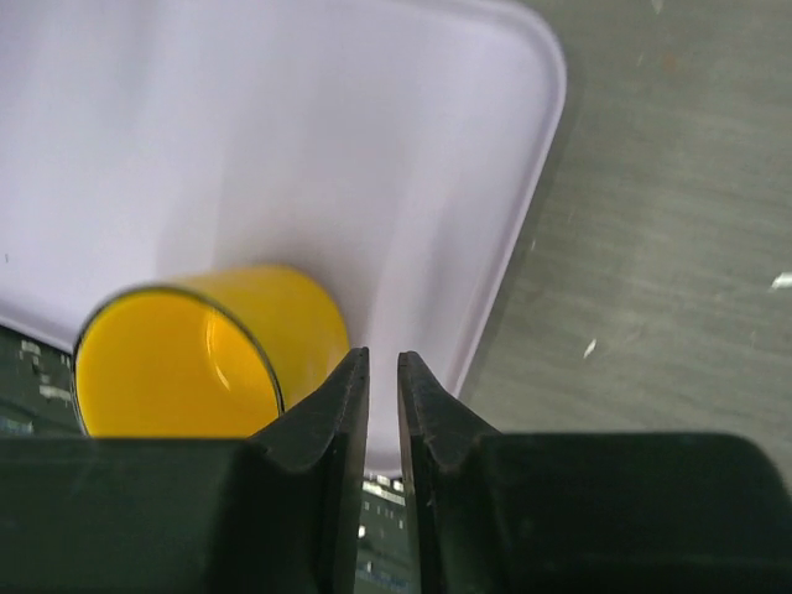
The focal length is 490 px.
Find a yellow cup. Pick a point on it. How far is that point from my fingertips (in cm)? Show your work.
Where the fingertips would meet: at (382, 361), depth ≈ 14.9 cm
Yellow cup: at (207, 355), depth ≈ 25.3 cm
Ahead = object depth - fingertip depth = 25.3 - 14.9 = 10.4 cm
Right of the fingertips ≈ -9.3 cm
Down from the fingertips ≈ 1.0 cm
Distance = √(ahead² + right² + down²) = √(10.4² + (-9.3)² + 1.0²) = 14.0 cm
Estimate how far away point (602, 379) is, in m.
0.221
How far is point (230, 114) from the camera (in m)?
0.236
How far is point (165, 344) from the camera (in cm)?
22.4
